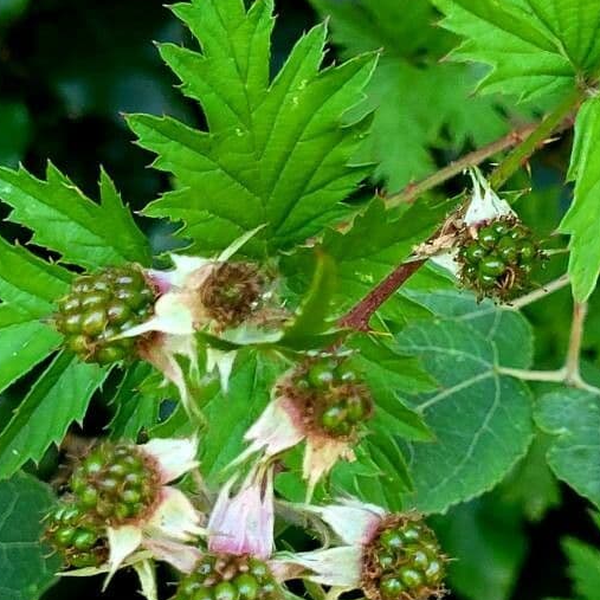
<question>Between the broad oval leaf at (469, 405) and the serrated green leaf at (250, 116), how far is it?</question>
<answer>8cm</answer>
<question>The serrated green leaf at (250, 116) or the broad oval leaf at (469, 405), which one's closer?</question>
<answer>The serrated green leaf</answer>
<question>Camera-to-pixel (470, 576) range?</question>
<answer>39cm</answer>
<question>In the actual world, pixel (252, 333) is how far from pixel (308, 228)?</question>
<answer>3cm</answer>
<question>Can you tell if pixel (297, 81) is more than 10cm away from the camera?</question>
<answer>Yes</answer>
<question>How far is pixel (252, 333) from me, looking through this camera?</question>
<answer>21cm</answer>
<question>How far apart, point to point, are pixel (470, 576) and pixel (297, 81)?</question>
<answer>18cm</answer>
